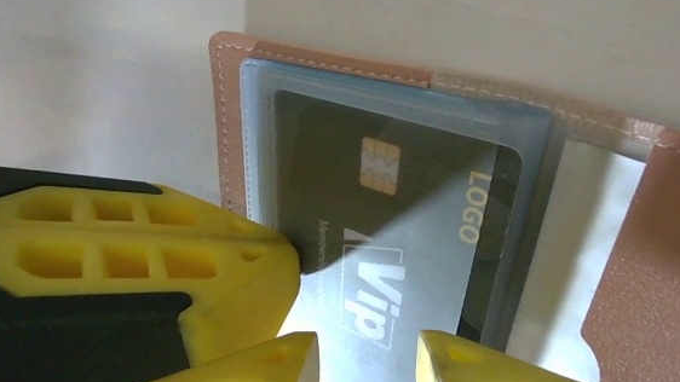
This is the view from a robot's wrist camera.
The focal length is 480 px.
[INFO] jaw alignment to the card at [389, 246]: right by 0.4 cm, up by 1.4 cm
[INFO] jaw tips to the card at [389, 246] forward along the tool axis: 1.7 cm
